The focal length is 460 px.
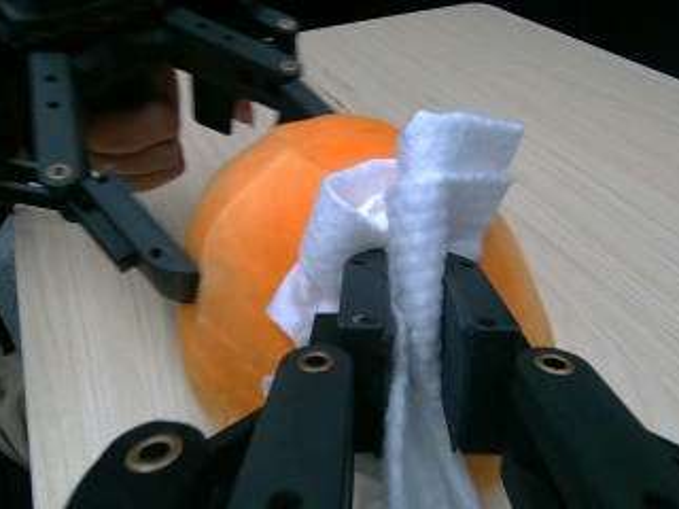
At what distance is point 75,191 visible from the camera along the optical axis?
13.0 cm

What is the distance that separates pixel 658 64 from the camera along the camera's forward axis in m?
1.391

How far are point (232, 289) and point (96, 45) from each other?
11.2cm

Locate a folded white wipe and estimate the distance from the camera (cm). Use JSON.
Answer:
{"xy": [423, 223], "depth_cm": 8.7}

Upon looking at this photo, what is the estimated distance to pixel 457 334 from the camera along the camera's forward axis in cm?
7.5

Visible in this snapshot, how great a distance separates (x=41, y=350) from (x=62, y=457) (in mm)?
62

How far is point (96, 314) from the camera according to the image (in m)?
0.247

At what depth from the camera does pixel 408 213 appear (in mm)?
87

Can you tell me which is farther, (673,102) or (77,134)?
(673,102)

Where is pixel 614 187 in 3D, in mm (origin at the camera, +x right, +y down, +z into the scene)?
(198, -48, 321)

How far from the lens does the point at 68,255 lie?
0.281 metres

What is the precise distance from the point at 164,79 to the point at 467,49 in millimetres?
422

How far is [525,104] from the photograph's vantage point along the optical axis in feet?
1.363

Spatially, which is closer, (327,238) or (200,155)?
(327,238)

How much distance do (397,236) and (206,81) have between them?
12.6 centimetres

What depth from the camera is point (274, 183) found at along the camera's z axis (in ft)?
0.383

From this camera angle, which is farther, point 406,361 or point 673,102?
point 673,102

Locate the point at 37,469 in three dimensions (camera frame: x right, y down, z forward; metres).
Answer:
(-0.121, 0.086, 0.190)
